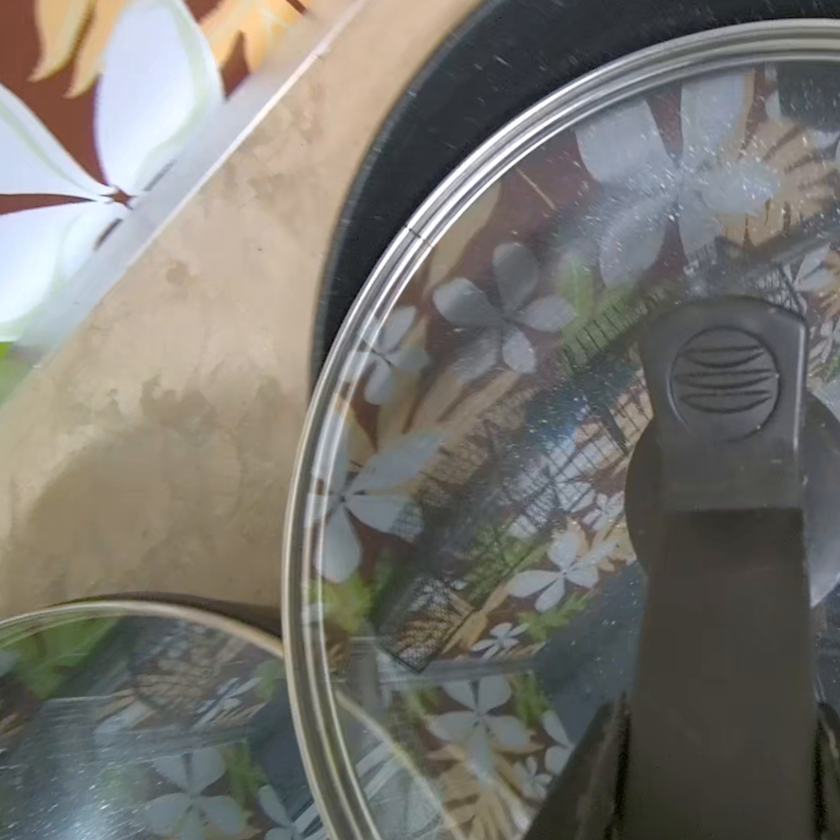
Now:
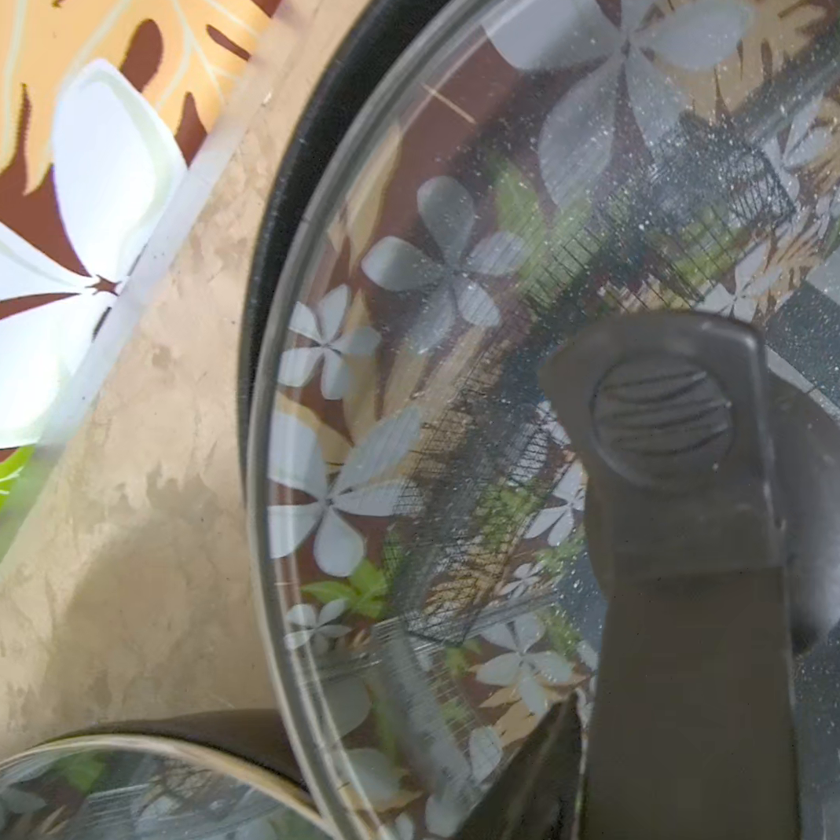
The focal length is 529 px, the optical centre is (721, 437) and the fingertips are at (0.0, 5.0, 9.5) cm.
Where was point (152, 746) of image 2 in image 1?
[164, 610]
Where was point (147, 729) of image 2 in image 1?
[158, 597]
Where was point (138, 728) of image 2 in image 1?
[148, 595]
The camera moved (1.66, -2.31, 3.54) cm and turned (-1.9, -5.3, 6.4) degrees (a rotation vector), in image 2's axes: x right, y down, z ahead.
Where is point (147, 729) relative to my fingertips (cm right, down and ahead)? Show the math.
In image 1: (158, 597)
Lens distortion: small
Corrected for the turn = (158, 597) rotated by (1.9, 5.3, -6.4) degrees = (276, 619)
Disparity in x = 276 - 147 = 129 px
Pixels from centre = 276 - 721 = -445 px
Depth = (focal length · move right - pixels from centre · move ahead) / disparity = (529 · 1.66 - (-445) · 3.54) / 129 = (878.14 - (-1575.3)) / 129 = 2453.44 / 129 = 19.0 cm
Right of the camera ≈ -20.7 cm
Down from the camera ≈ 9.8 cm
Offset = (right, down, depth) - fingertips = (-20.7, 9.8, 19.0) - (0.0, 5.0, 9.5) = (-20.7, 4.8, 9.5) cm
Between the fingers? no
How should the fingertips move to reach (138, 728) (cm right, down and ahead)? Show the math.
In image 1: (148, 595)
Lens distortion: small
Corrected for the turn = (148, 595) rotated by (1.9, 5.3, -6.4) degrees = (267, 618)
Disparity in x = 267 - 138 = 129 px
Pixels from centre = 267 - 721 = -454 px
Depth = (focal length · move right - pixels from centre · move ahead) / disparity = (529 · 1.66 - (-454) · 3.54) / 129 = (878.14 - (-1607.16)) / 129 = 2485.3 / 129 = 19.3 cm
Right of the camera ≈ -21.3 cm
Down from the camera ≈ 10.0 cm
Offset = (right, down, depth) - fingertips = (-21.3, 10.0, 19.3) - (0.0, 5.0, 9.5) = (-21.3, 5.0, 9.8) cm
Between the fingers? no
